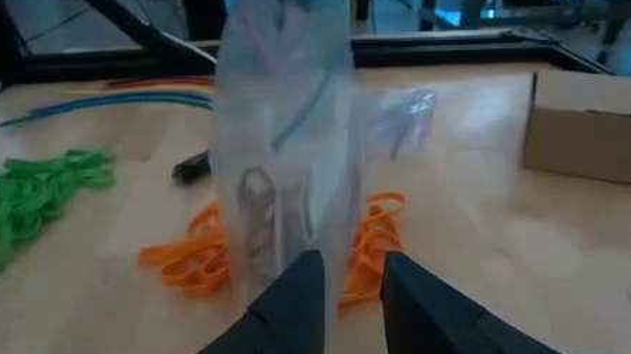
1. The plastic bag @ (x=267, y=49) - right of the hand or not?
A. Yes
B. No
B. No
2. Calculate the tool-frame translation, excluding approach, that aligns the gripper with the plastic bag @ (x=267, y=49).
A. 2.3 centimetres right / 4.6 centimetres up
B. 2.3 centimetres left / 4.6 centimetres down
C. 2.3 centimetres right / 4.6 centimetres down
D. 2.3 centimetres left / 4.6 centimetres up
D. 2.3 centimetres left / 4.6 centimetres up
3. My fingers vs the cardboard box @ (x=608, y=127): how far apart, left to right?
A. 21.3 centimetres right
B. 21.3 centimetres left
A. 21.3 centimetres right
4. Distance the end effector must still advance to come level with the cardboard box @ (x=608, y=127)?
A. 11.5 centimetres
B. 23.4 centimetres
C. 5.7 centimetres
B. 23.4 centimetres
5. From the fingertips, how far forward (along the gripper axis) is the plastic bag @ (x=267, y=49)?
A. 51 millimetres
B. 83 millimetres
B. 83 millimetres
